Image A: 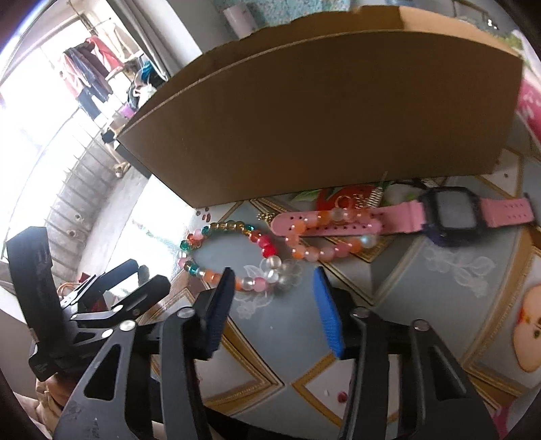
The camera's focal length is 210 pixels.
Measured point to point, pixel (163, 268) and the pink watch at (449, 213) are 24 centimeters apart.
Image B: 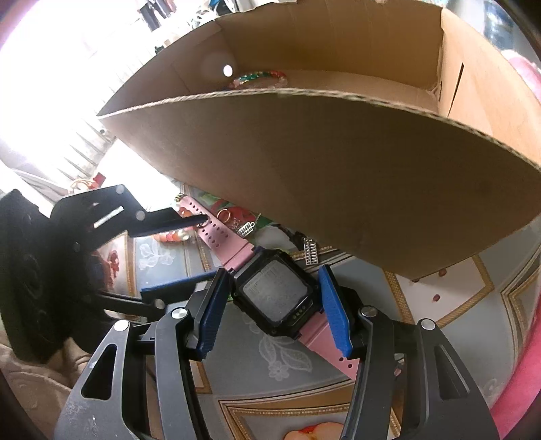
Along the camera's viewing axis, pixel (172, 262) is 17 centimeters out.
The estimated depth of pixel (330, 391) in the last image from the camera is 10 centimeters.
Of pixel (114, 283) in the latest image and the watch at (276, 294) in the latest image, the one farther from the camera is pixel (114, 283) in the latest image.
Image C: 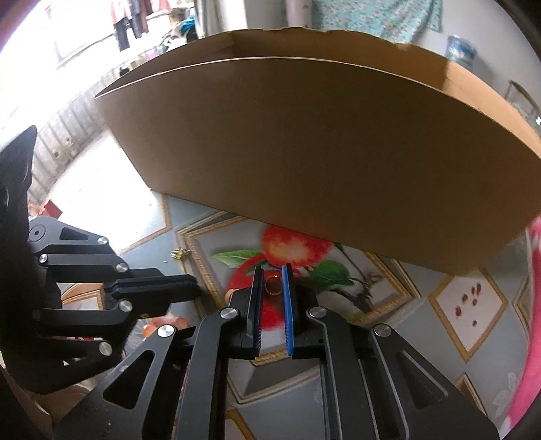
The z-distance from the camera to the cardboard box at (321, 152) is 8 centimeters.
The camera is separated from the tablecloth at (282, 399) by 9 centimeters.
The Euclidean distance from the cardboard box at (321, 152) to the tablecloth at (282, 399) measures 13 centimeters.
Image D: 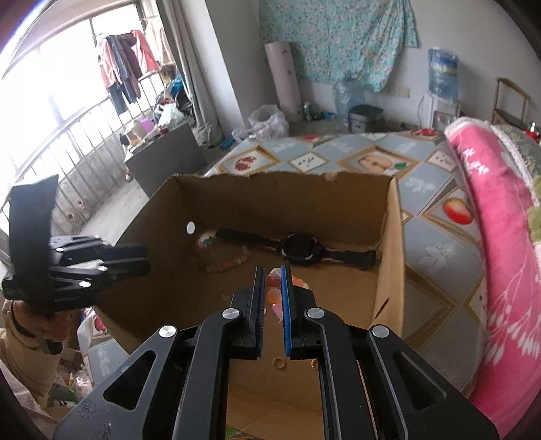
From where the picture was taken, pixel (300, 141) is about 49 centimeters away.
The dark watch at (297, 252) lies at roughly 26 centimeters from the camera.
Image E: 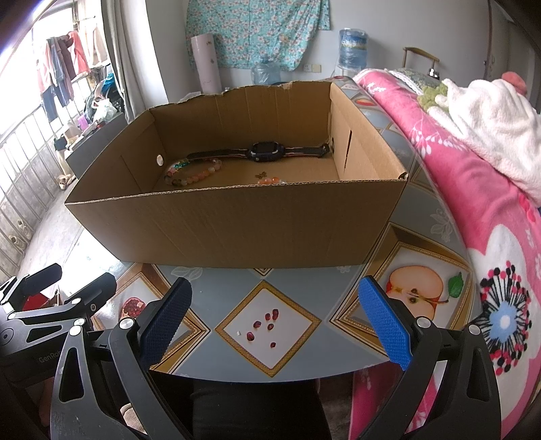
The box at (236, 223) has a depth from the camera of 14 centimeters.
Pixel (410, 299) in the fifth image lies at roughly 16 centimeters from the camera.
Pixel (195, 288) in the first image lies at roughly 15 centimeters from the camera.
